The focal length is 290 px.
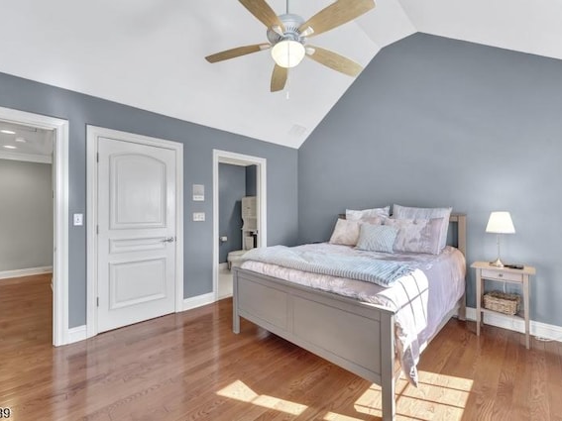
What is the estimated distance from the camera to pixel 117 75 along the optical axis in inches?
113

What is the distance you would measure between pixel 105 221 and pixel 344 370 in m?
2.75

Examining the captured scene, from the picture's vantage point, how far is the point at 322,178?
4.97m

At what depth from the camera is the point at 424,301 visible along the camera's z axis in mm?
2182

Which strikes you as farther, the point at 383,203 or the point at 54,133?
the point at 383,203

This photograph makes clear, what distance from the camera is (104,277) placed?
119 inches

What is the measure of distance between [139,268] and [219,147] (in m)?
1.92

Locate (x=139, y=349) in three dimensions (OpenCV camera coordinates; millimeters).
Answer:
(-1327, 1296, 2647)

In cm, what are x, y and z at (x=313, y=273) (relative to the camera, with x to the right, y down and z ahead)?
(26, 51, 231)

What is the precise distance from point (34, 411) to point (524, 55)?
5196 mm

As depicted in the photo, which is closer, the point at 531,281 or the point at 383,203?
the point at 531,281

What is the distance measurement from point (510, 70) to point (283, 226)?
141 inches

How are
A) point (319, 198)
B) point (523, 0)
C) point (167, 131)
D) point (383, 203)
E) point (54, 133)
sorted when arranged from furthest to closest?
point (319, 198) → point (383, 203) → point (167, 131) → point (54, 133) → point (523, 0)

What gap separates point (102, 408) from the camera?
1.83 meters

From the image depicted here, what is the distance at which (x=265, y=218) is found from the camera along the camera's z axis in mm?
4745

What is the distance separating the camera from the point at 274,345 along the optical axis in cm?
273

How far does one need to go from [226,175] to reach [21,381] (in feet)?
15.6

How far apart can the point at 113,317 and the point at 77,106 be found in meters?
2.23

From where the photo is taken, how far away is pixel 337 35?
348 centimetres

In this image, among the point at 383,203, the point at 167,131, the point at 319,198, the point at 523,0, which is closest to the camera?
the point at 523,0

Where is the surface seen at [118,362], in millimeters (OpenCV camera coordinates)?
(-1390, 1295, 2415)

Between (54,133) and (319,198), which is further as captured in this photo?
(319,198)

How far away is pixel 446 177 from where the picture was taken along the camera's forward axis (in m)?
3.65
